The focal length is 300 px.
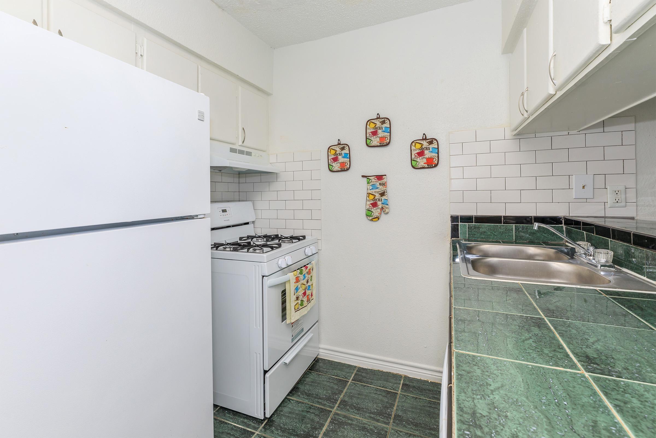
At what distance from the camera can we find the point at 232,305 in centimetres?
173

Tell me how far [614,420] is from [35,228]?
1.23 metres

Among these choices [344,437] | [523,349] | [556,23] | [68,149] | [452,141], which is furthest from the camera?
[452,141]

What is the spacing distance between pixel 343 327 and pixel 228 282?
1.05 metres

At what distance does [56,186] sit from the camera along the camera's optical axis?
787 millimetres

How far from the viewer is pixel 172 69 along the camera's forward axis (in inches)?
66.3

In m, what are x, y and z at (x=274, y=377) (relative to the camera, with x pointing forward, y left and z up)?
(1.75, 0.31, -0.93)

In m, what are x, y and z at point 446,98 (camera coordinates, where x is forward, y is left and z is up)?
(2.02, -0.81, 0.82)

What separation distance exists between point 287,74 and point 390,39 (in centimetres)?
87

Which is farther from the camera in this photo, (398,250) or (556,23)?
(398,250)

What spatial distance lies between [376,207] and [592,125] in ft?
4.35

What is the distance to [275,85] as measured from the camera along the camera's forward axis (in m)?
2.53

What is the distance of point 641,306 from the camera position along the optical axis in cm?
85

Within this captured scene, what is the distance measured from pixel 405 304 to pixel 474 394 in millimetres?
1731

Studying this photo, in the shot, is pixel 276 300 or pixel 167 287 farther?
pixel 276 300

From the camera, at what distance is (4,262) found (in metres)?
0.69

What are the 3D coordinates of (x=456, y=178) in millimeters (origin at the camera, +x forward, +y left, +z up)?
(2008, -871, 273)

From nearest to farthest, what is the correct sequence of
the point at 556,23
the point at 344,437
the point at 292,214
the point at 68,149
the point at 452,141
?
the point at 68,149 → the point at 556,23 → the point at 344,437 → the point at 452,141 → the point at 292,214

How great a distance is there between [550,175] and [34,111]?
236 centimetres

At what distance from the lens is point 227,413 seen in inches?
69.8

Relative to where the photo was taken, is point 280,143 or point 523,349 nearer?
point 523,349

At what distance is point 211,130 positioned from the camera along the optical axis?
194 centimetres

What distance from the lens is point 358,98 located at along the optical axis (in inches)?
88.4
